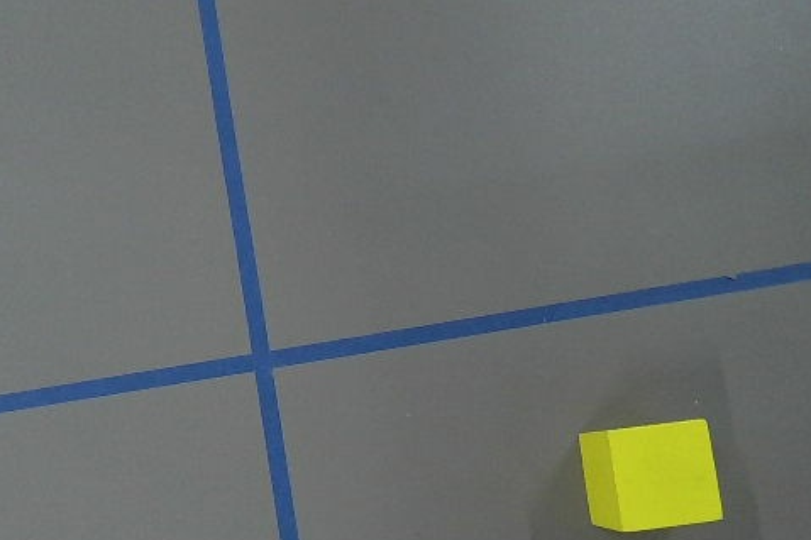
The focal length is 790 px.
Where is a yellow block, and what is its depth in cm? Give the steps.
Pixel: (649, 473)
Edges: (586, 484), (714, 469)
Apparent span = sqrt((714 - 586)**2 + (484 - 469)**2) = 129 px
Real span ~ 6.3 cm
Depth = focal length * real span / apparent span = 790 * 6.3 / 129 = 38.6 cm
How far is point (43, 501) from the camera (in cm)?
43.0
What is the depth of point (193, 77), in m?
0.45
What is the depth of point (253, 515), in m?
0.43
